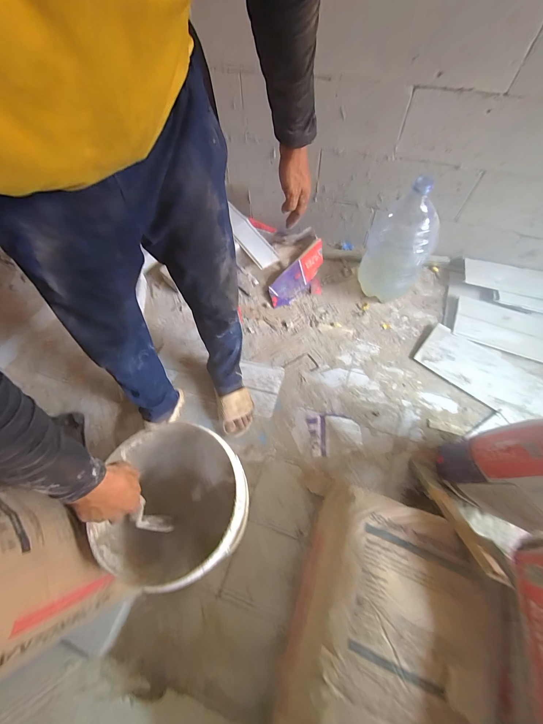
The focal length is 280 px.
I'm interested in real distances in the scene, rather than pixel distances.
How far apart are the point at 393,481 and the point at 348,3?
55.26 inches

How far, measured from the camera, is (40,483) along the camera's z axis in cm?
34.4

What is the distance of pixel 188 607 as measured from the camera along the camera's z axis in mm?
796

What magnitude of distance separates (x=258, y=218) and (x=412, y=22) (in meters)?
0.84

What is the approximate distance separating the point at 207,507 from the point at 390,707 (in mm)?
459

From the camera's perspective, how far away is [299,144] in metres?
0.48

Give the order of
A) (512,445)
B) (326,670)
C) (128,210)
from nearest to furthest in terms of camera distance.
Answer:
1. (128,210)
2. (326,670)
3. (512,445)

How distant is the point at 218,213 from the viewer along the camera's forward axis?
0.53m

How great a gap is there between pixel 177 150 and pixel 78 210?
0.17 metres

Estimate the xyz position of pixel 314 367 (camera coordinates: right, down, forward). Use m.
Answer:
(0.172, 0.023, 1.148)

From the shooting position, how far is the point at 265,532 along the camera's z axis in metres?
0.88

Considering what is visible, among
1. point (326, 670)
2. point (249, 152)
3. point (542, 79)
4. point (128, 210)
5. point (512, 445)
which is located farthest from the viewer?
point (249, 152)

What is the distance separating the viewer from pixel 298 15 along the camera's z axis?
36.0 cm

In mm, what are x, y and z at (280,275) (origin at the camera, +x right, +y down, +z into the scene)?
(39, -396, 1309)

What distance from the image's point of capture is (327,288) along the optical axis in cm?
133.5

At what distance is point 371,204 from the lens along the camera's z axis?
48.41 inches

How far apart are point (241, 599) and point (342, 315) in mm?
1065

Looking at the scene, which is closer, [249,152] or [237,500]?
[237,500]

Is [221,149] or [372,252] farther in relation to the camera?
[372,252]

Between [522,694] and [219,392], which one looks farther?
[219,392]

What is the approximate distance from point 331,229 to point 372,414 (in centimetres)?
91.3

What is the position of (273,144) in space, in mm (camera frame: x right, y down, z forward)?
(10, -896, 1170)

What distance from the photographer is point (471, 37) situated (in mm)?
767
